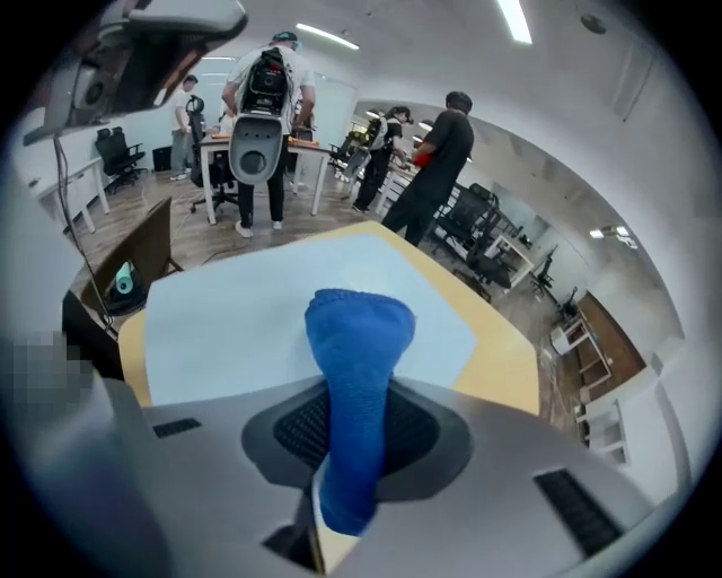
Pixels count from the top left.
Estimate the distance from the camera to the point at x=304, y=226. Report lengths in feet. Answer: 6.0 feet
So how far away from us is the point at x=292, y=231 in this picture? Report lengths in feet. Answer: 5.5 feet
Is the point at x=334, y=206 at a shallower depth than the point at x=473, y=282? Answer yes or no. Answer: no
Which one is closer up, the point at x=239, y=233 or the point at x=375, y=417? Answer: the point at x=375, y=417
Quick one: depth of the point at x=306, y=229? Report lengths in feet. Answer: 5.9 feet
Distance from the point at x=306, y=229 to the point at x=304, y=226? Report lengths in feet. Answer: 0.2 feet
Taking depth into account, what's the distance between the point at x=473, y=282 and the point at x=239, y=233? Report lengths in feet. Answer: 9.1 feet
